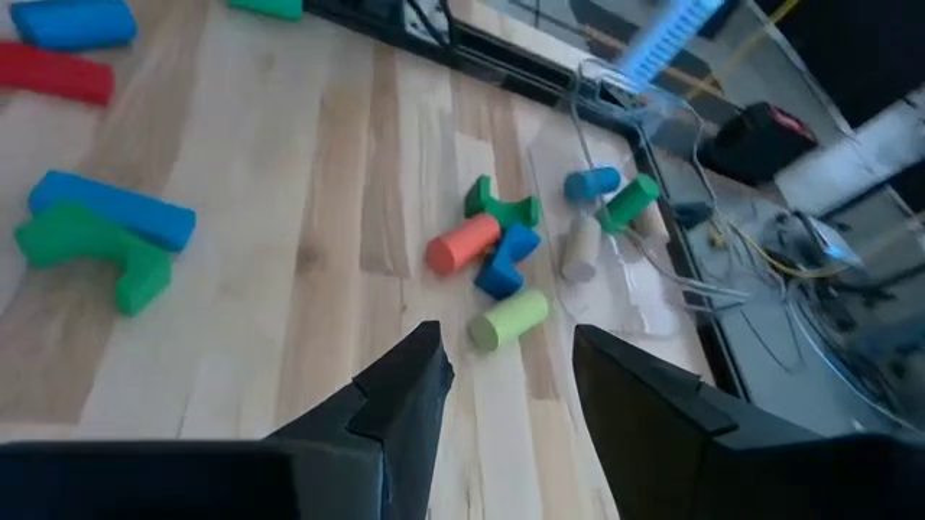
left/right shift for the blue cylinder at (588, 182)	Right by 0.110m
the green cylinder at (522, 311) fingertip range	0.250m
axial distance tip to the blue cylinder at (588, 182)	0.385m
